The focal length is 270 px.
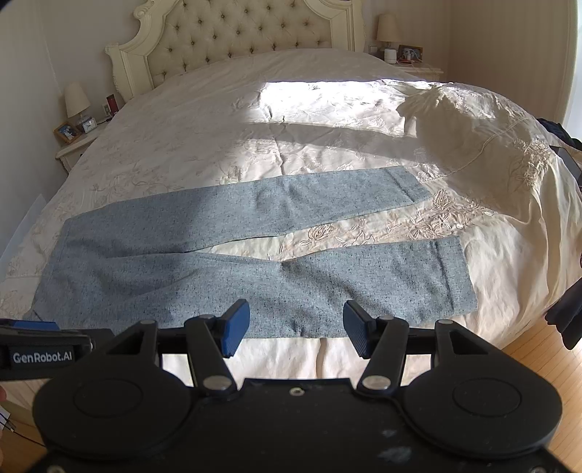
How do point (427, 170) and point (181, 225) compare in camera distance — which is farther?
point (427, 170)

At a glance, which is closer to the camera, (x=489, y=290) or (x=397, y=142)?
(x=489, y=290)

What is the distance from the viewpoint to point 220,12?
127.8 cm

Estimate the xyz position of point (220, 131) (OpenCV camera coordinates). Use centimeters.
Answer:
(-24.4, -33.7, 78.4)

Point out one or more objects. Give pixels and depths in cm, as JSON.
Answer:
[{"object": "tufted headboard", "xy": [236, 40], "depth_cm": 144.9}, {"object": "pillow bulge", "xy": [455, 116], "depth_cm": 60.1}]

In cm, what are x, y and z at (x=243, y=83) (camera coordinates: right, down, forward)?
(-28.6, -80.0, 122.2)

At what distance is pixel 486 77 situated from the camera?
144.9 cm

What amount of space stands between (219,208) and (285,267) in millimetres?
211

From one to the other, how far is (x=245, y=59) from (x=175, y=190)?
1318 mm

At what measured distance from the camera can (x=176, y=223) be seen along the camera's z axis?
50.7 centimetres

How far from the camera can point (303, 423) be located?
0.046 meters

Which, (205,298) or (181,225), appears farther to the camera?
(181,225)

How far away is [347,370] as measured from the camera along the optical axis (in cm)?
32.7

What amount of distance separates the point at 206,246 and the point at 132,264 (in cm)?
14.4

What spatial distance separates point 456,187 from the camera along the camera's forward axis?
51.0 cm

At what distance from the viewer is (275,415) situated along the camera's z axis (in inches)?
1.88

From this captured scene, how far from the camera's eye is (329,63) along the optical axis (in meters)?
1.285

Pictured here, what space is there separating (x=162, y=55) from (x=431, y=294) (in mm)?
2011
